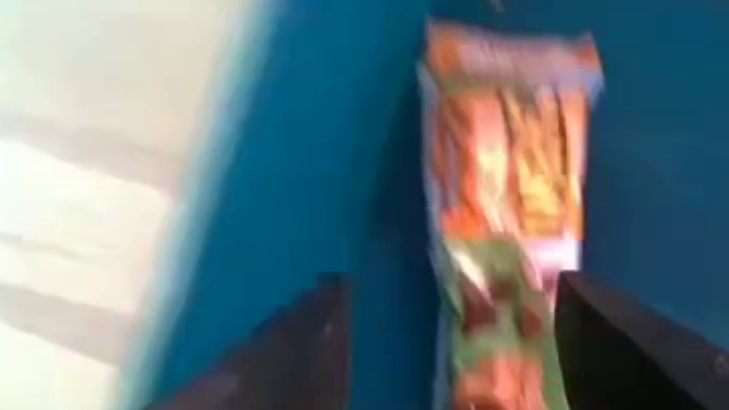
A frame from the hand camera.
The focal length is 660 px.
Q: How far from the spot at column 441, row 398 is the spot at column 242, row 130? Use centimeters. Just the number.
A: 7.1
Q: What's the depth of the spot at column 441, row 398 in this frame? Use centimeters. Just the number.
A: 13.6
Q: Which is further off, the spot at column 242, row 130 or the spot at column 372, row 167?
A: spot at column 372, row 167
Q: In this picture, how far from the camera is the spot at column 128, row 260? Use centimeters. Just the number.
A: 16.9
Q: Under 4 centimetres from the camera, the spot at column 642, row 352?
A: nope
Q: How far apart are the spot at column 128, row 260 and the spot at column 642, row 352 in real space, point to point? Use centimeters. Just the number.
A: 13.1
